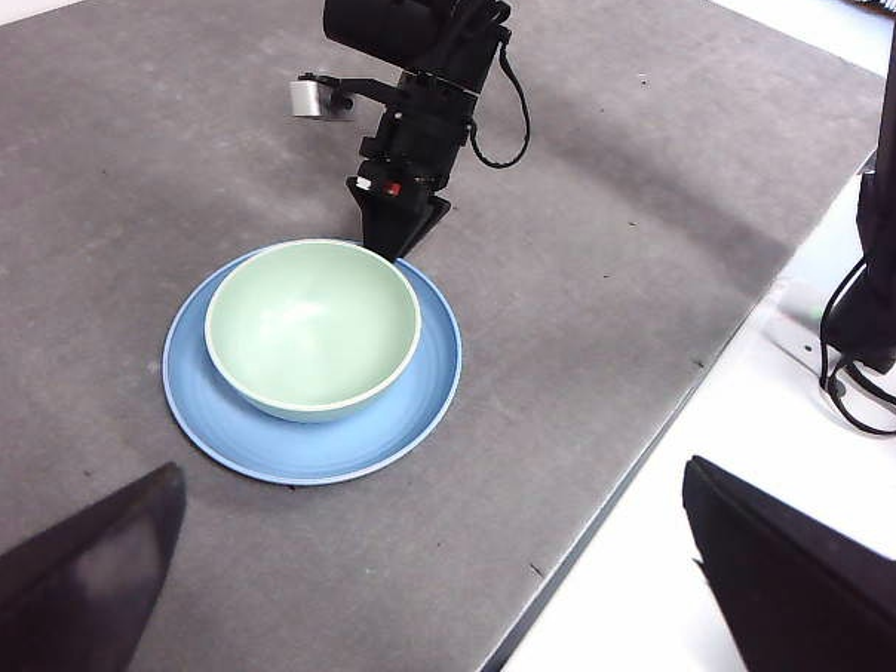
Lining my fingers up with the blue plate seen at (430, 383) takes a sideways move of 5 millimeters to the left.
Moving straight along its axis, the tool tip reaches the level of the blue plate seen at (430, 383) after 325 millimeters.
The arm's lateral step to align the jaws with the pale green bowl seen at (315, 330) is 92 millimeters to the left.
